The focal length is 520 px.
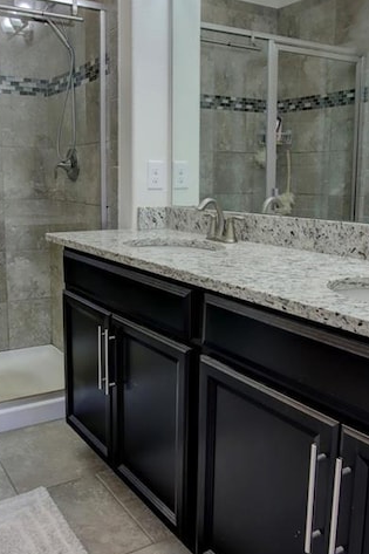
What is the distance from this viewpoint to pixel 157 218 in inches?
93.8

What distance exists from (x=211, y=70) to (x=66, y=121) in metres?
0.99

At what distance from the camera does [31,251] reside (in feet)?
9.77

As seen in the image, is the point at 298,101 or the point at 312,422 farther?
the point at 298,101

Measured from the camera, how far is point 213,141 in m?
2.19

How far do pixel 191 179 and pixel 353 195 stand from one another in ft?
2.79

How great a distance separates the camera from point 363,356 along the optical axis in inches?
36.9

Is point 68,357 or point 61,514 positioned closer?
point 61,514

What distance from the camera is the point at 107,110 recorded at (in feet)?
8.04

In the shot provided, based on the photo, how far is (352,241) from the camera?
1609mm

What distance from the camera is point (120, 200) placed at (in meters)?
2.41

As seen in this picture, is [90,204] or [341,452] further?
[90,204]

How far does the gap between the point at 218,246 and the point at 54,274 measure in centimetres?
142

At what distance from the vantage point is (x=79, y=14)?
2.50 metres

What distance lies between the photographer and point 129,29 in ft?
7.30

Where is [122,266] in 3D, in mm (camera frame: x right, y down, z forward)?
(-200, -37, 1645)

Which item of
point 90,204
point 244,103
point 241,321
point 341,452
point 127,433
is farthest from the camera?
point 90,204

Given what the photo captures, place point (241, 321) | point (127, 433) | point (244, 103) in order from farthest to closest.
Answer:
point (244, 103) > point (127, 433) > point (241, 321)

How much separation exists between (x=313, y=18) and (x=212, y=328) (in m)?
1.12

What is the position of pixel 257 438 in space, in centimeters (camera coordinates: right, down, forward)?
(16, 36, 120)

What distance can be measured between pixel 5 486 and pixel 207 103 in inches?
67.1

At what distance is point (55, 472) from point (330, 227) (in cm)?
137

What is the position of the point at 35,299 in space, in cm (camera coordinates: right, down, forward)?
(-88, 12, 301)
